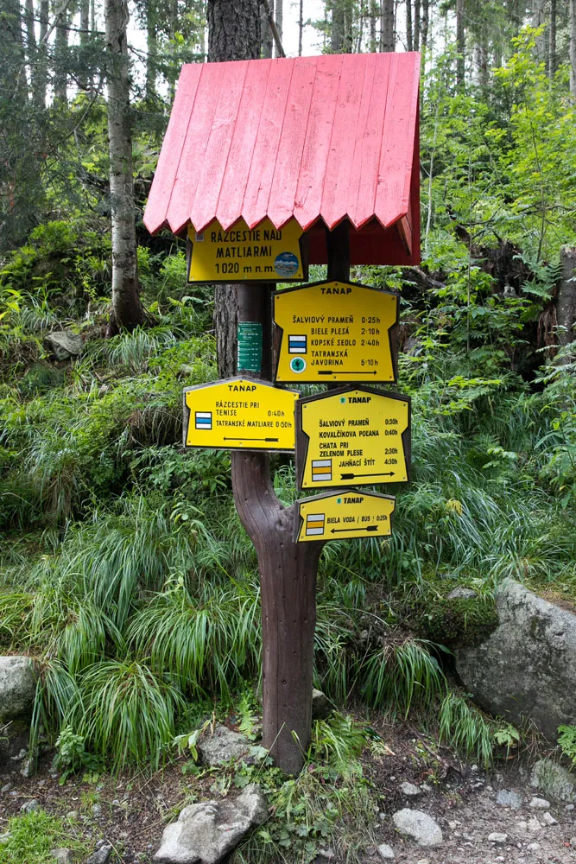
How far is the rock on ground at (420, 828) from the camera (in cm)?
307.2
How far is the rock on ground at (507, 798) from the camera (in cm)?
329.1
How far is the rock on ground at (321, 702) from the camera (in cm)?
347.5
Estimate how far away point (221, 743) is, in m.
3.248
